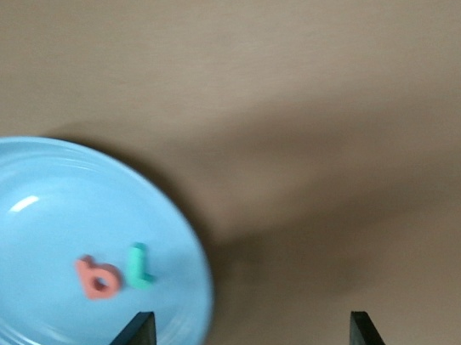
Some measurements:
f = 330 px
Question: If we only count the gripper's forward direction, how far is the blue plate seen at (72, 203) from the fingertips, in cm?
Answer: 5.8 centimeters

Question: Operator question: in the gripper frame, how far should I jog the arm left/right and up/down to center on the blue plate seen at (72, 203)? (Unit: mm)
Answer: left 124 millimeters, up 51 millimeters

